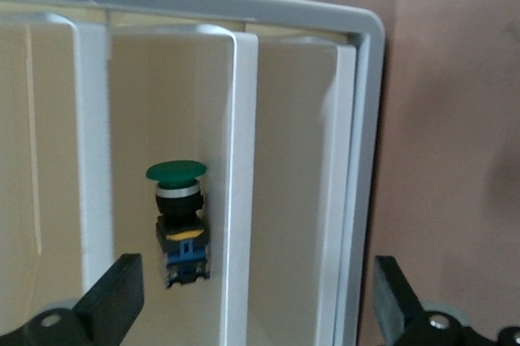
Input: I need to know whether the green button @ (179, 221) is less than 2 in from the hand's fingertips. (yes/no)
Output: No.
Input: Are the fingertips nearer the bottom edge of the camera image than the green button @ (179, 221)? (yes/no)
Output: Yes.
